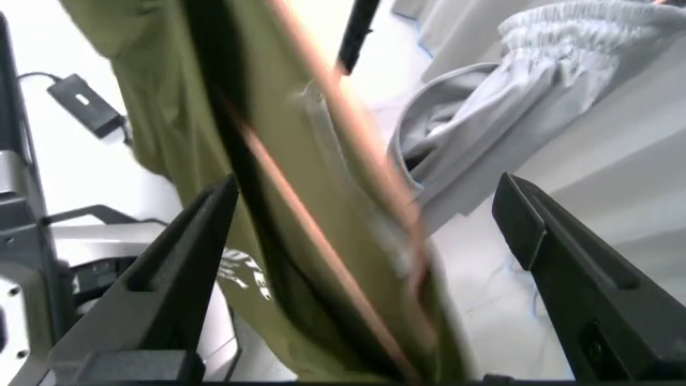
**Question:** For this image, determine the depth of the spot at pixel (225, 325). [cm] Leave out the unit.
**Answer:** 75

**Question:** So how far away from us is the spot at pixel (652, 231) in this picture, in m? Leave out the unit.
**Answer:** 0.81

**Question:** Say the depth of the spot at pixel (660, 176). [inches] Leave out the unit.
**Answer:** 32

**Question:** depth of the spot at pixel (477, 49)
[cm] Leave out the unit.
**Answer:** 125

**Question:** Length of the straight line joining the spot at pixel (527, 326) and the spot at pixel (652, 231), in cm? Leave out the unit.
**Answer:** 52

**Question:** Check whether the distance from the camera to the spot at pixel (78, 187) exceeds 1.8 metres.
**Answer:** Nope

